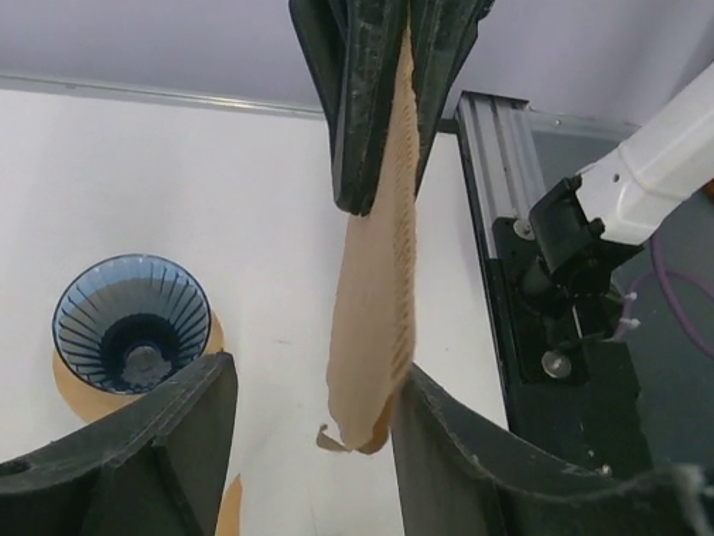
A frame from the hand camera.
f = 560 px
Range to point x=252, y=528 (cm)?

25.6

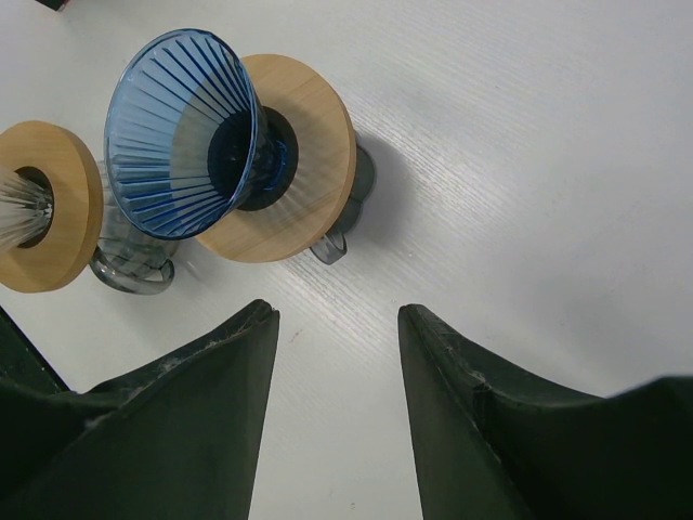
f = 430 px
Range to point x=528, y=224 (cm)?

28.1

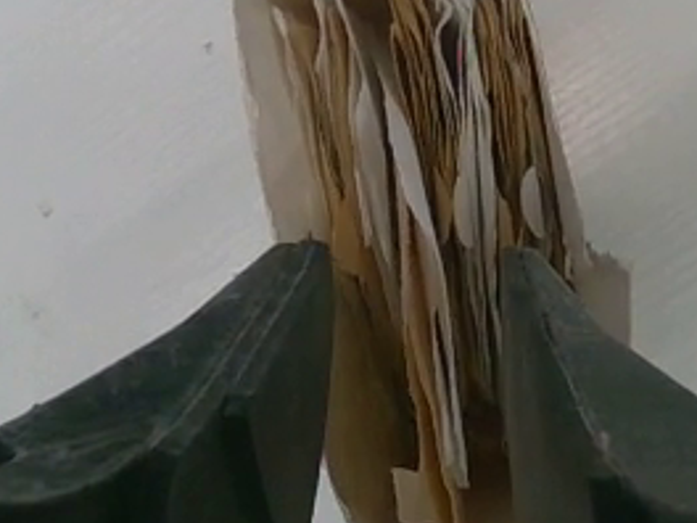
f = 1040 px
Range to point x=632, y=466 (cm)?

7.2

